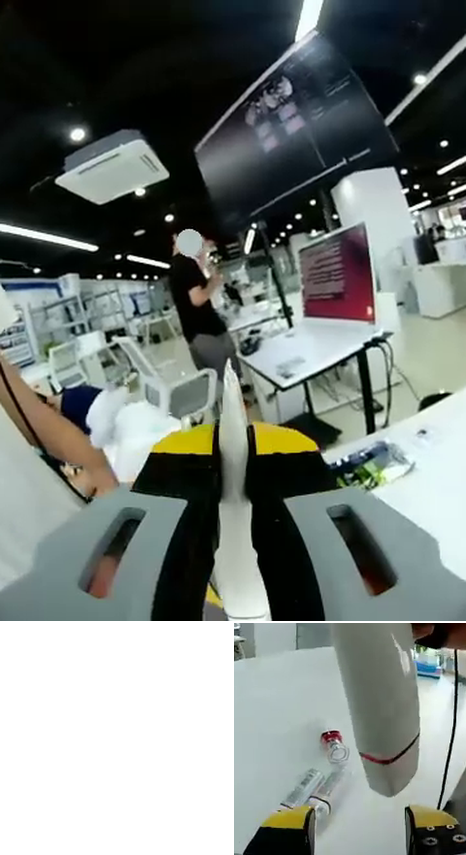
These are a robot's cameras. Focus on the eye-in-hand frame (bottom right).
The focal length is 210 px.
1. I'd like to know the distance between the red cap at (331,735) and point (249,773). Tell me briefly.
Around 16.2 centimeters, point to point.
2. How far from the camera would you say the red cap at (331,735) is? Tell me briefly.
Looks like 37.5 centimeters.
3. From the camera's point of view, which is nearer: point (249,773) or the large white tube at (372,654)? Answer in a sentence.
That's the large white tube at (372,654).
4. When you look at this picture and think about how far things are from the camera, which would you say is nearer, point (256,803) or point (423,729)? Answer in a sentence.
That's point (256,803).
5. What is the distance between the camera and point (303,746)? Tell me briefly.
About 37.7 centimeters from the camera.
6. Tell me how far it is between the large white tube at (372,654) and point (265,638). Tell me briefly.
Around 289.4 centimeters.
